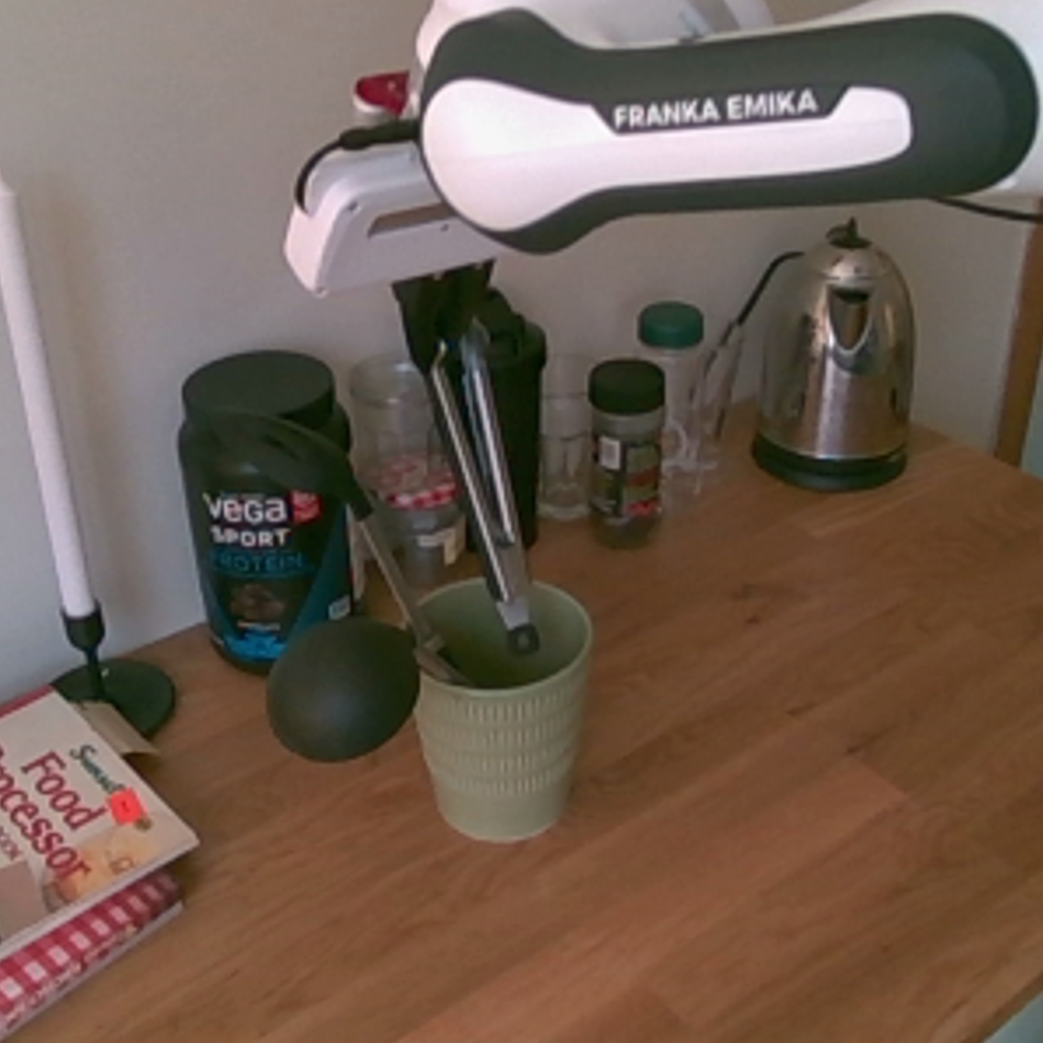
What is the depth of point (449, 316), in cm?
83.6
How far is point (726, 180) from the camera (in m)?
0.512
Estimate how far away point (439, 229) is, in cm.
75.6
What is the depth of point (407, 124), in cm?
70.8
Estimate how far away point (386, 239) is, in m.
0.741
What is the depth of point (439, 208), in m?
0.746
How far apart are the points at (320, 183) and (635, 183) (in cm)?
22.6
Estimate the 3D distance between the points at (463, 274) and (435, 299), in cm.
2.2
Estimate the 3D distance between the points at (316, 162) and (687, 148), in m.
0.245
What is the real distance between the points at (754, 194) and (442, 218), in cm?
27.7
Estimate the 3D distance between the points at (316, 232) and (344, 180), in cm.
3.3
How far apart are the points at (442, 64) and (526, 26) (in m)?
0.038
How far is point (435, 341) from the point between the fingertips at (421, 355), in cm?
2.3
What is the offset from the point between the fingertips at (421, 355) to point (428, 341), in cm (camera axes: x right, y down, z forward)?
0.6, -0.6, -2.8
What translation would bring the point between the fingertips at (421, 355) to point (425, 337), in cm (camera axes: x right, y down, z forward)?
0.4, -0.8, -3.2
